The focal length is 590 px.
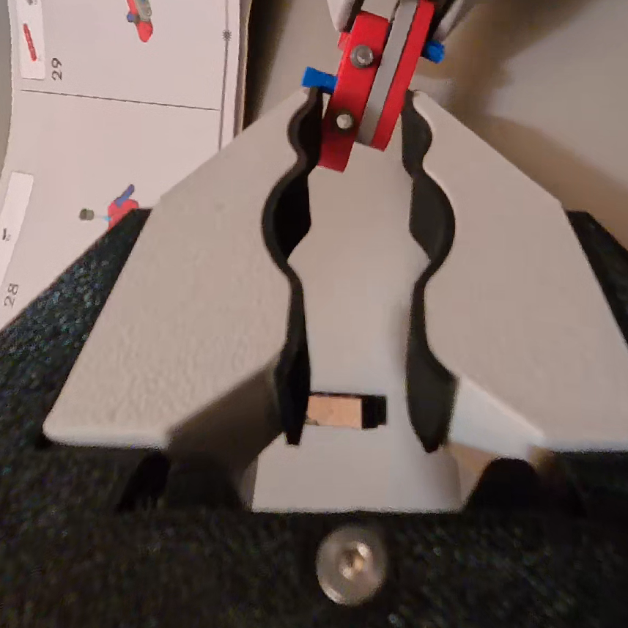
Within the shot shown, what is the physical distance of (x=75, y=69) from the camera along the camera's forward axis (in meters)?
0.228

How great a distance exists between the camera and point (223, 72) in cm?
18.9

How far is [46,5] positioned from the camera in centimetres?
22.4

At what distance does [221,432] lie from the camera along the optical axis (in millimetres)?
73

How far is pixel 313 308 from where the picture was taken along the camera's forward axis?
186 millimetres

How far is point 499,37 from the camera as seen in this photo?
0.154m

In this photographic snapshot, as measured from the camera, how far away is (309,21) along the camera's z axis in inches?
7.36

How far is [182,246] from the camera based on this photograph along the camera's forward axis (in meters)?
0.090
